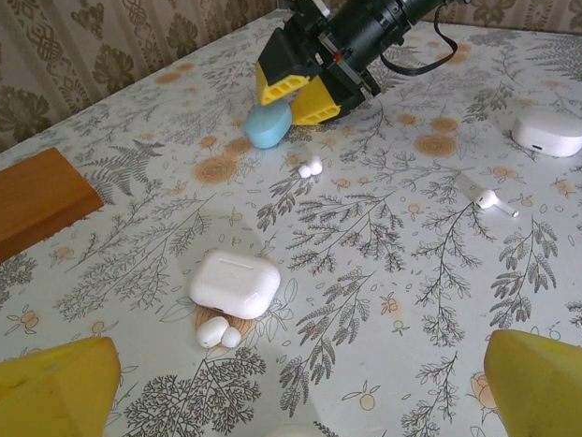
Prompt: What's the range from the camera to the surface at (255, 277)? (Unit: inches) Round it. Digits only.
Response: 10

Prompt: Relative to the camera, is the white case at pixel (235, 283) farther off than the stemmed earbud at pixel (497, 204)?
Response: no

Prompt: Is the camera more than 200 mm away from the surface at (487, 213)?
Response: yes

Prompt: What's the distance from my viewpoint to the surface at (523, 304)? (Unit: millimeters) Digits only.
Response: 229

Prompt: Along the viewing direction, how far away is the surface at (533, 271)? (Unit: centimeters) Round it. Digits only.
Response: 24

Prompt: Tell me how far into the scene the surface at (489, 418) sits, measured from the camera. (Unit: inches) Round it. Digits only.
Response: 7

